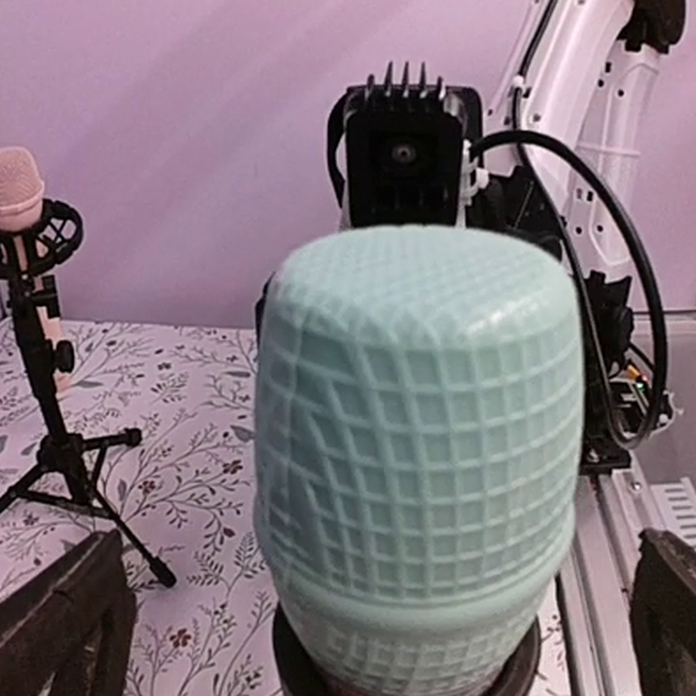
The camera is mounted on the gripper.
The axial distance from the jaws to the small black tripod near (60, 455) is 22 cm.
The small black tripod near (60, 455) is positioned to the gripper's left.
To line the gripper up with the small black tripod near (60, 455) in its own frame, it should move 23 cm left and 20 cm down.
